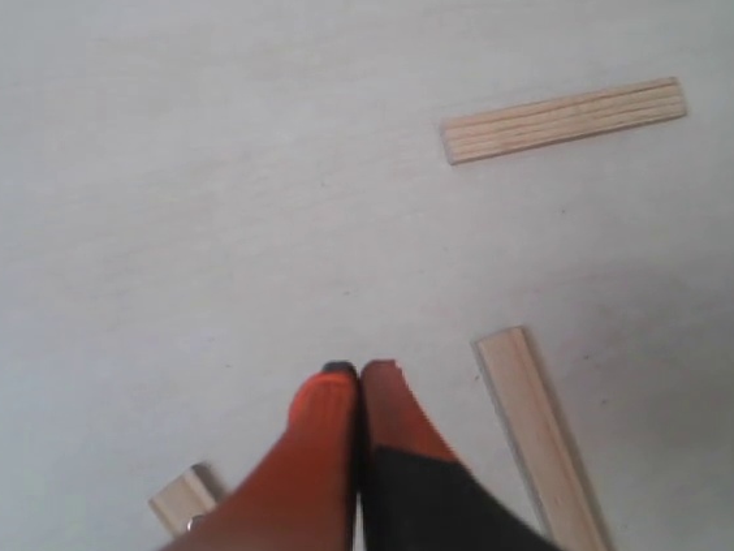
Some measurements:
Prompt: Please tell me the depth of the surface at [669, 138] as seen from the camera. Measure in centimeters. Answer in a sentence.
Response: The depth at the surface at [669, 138] is 29 cm.

Prompt: What distance separates the surface at [669, 138] from the surface at [389, 315] in centimeters? Answer in a sentence.
Response: The distance separating the surface at [669, 138] and the surface at [389, 315] is roughly 15 cm.

Prompt: The surface at [73, 130] — depth in centimeters? Answer in a sentence.
Response: The depth at the surface at [73, 130] is 24 cm.

Prompt: For this image, determine the depth of the surface at [389, 315]. Measure in centimeters. Answer in a sentence.
Response: Relative to the camera, the surface at [389, 315] sits at a depth of 25 cm.

Prompt: Is distance camera to the surface at [398, 266] smaller than 20 cm? Answer yes or no.
Response: no

Prompt: Calculate the distance from the surface at [33, 292] to the surface at [311, 74]. Measure in centimeters. Answer in a sentence.
Response: As the crow flies, the surface at [33, 292] to the surface at [311, 74] is 13 cm.

Prompt: How far back from the lens is the surface at [33, 292] in centimeters? Answer in a sentence.
Response: Measured from the camera, the surface at [33, 292] is 23 cm away.

Prompt: How far does the camera sit from the surface at [73, 328] in centimeters? Answer in a sentence.
Response: In camera coordinates, the surface at [73, 328] has a depth of 23 cm.

